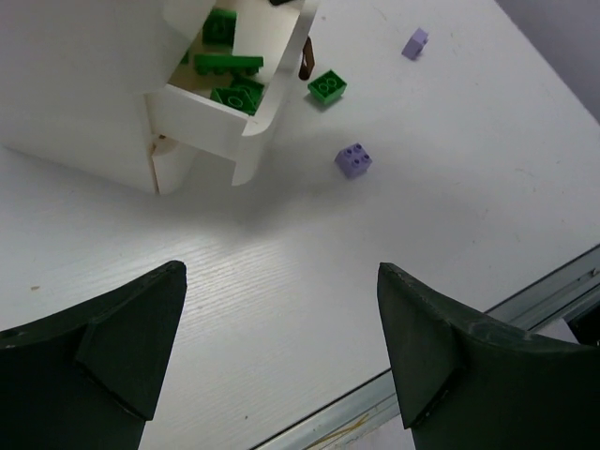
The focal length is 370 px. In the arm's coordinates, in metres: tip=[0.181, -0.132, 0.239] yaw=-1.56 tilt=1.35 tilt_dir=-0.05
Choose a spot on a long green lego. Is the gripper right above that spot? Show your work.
Long green lego: pixel (219, 65)
Where the gripper would land: (226, 350)
Error right in the picture ≈ -0.038 m
Error up in the picture ≈ 0.235 m
Picture right, in the arm's axes = (cos(yaw), sin(yaw)) = (cos(-1.56), sin(-1.56)) = (0.011, -1.000)
Picture up, in the arm's axes = (-sin(yaw), cos(yaw)) = (1.000, 0.011)
Move = error right × picture right + error up × picture up = -0.038 × (0.011, -1.000) + 0.235 × (1.000, 0.011) = (0.235, 0.041) m
Goal = tip + move = (0.181, -0.132) + (0.235, 0.041) = (0.416, -0.091) m
Length of the move = √(0.235² + 0.041²) = 0.239 m
Lined up (within 0.02 m)? 0.239 ≥ 0.02, so no
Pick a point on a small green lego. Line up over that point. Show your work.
Small green lego: pixel (328, 88)
Where the gripper would land: (226, 350)
Error right in the picture ≈ 0.101 m
Error up in the picture ≈ 0.332 m
Picture right, in the arm's axes = (cos(yaw), sin(yaw)) = (cos(-1.56), sin(-1.56)) = (0.011, -1.000)
Picture up, in the arm's axes = (-sin(yaw), cos(yaw)) = (1.000, 0.011)
Move = error right × picture right + error up × picture up = 0.101 × (0.011, -1.000) + 0.332 × (1.000, 0.011) = (0.333, -0.097) m
Goal = tip + move = (0.181, -0.132) + (0.333, -0.097) = (0.514, -0.229) m
Length of the move = √(0.333² + (-0.097)²) = 0.347 m
Already lined up (within 0.02 m)? 0.347 ≥ 0.02, so no
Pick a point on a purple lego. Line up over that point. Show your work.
Purple lego: pixel (352, 159)
Where the gripper would land: (226, 350)
Error right in the picture ≈ 0.129 m
Error up in the picture ≈ 0.224 m
Picture right, in the arm's axes = (cos(yaw), sin(yaw)) = (cos(-1.56), sin(-1.56)) = (0.011, -1.000)
Picture up, in the arm's axes = (-sin(yaw), cos(yaw)) = (1.000, 0.011)
Move = error right × picture right + error up × picture up = 0.129 × (0.011, -1.000) + 0.224 × (1.000, 0.011) = (0.225, -0.127) m
Goal = tip + move = (0.181, -0.132) + (0.225, -0.127) = (0.406, -0.259) m
Length of the move = √(0.225² + (-0.127)²) = 0.258 m
Already lined up (within 0.02 m)? 0.258 ≥ 0.02, so no
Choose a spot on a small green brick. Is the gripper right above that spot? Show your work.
Small green brick: pixel (236, 98)
Where the gripper would land: (226, 350)
Error right in the picture ≈ -0.020 m, ignoring height (the point only appears right of the landing spot because of the viewpoint)
Error up in the picture ≈ 0.189 m
Picture right, in the arm's axes = (cos(yaw), sin(yaw)) = (cos(-1.56), sin(-1.56)) = (0.011, -1.000)
Picture up, in the arm's axes = (-sin(yaw), cos(yaw)) = (1.000, 0.011)
Move = error right × picture right + error up × picture up = -0.020 × (0.011, -1.000) + 0.189 × (1.000, 0.011) = (0.189, 0.022) m
Goal = tip + move = (0.181, -0.132) + (0.189, 0.022) = (0.370, -0.110) m
Length of the move = √(0.189² + 0.022²) = 0.190 m
Lined up (within 0.02 m)? 0.190 ≥ 0.02, so no
